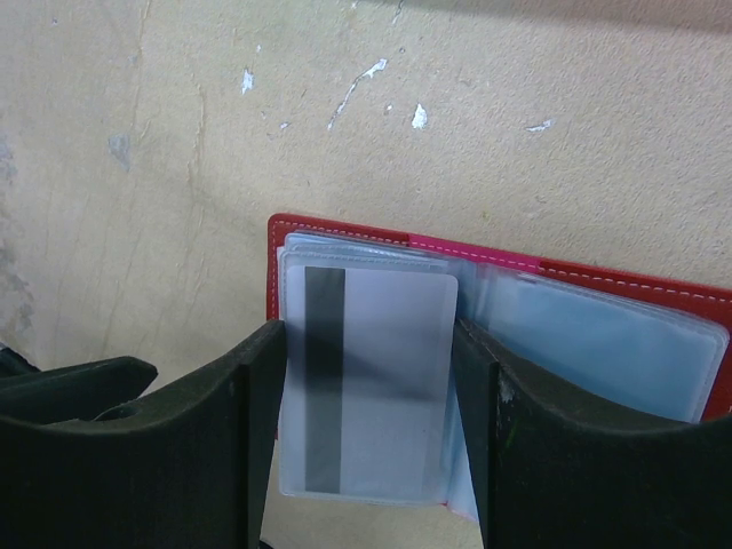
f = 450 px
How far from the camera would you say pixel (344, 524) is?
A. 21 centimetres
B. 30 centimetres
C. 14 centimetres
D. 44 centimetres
A
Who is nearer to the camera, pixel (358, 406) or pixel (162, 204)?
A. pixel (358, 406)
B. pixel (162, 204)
A
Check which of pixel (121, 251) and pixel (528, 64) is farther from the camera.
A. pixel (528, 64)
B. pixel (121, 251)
B
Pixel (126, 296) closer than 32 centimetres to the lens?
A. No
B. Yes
B
